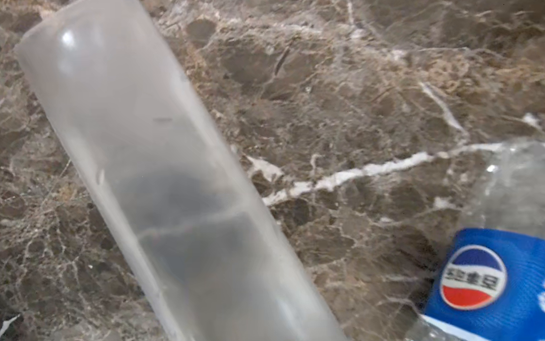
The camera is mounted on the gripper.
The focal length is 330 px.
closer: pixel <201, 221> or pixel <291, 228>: Pixel <201, 221>.
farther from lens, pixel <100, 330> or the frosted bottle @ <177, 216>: Pixel <100, 330>.
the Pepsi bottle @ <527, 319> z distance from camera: 14.5 centimeters.
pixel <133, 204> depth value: 12.4 centimeters.
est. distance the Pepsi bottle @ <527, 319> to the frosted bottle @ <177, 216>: 13.6 centimeters.
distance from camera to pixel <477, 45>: 23.3 centimeters.
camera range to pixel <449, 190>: 20.9 centimeters.
